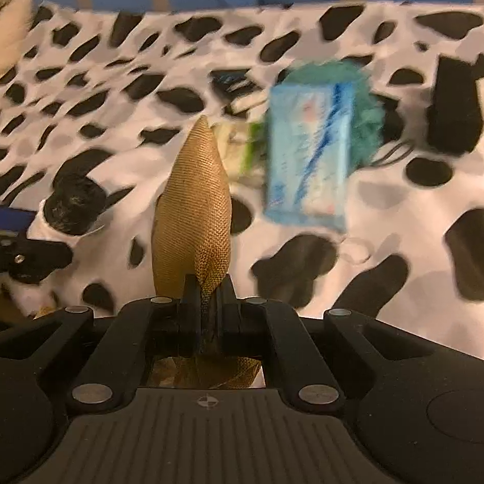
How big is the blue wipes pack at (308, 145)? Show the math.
Real size ≈ 12.3 cm
Edge pixels: (306, 225), (311, 85)
Size in pixels = sqrt((311 - 306)^2 + (225 - 85)^2) = 140 px
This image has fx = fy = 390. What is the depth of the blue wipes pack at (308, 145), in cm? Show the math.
Depth = focal length * real size / size in pixels = 390 * 12.3 / 140 = 34.3 cm
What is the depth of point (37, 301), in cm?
45.6
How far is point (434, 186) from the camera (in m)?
0.302
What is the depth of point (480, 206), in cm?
26.7
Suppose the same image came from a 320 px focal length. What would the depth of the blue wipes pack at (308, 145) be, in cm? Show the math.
Depth = focal length * real size / size in pixels = 320 * 12.3 / 140 = 28.1 cm
